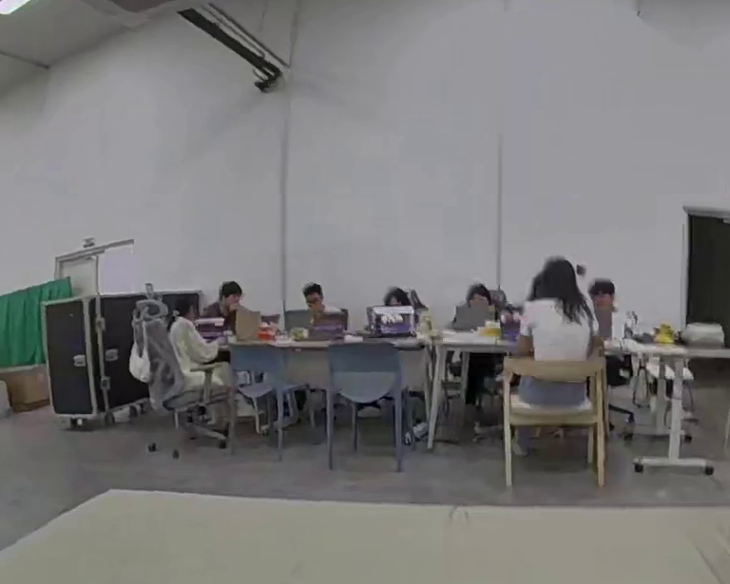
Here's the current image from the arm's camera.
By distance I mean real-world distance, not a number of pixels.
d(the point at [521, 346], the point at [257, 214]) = 4.7 metres.
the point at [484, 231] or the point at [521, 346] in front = The point at [521, 346].
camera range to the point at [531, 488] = 2.7 metres.
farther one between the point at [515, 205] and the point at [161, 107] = The point at [161, 107].
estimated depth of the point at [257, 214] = 6.9 metres.
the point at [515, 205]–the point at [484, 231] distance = 0.5 metres.
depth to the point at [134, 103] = 7.6 metres.
